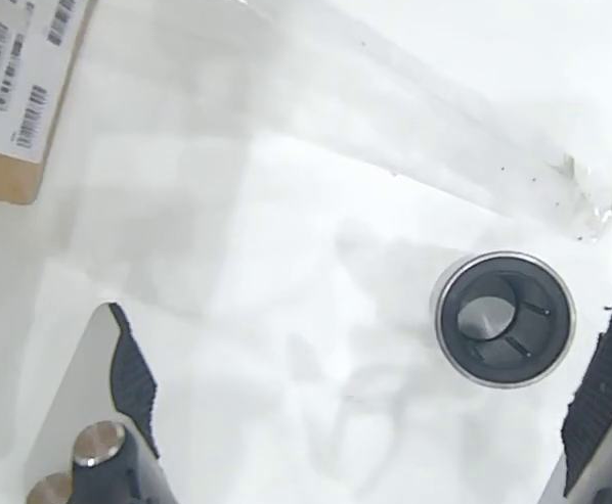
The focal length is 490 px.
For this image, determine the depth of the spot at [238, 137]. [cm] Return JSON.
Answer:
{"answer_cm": 27.1}
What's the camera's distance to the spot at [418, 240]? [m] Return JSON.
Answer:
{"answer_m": 0.244}
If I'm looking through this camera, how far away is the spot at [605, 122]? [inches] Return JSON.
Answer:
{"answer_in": 8.7}
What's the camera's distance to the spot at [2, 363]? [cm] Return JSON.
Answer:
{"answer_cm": 30.5}
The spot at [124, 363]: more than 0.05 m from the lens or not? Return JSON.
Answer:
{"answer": true}
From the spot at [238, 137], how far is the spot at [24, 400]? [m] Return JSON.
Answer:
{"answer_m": 0.196}
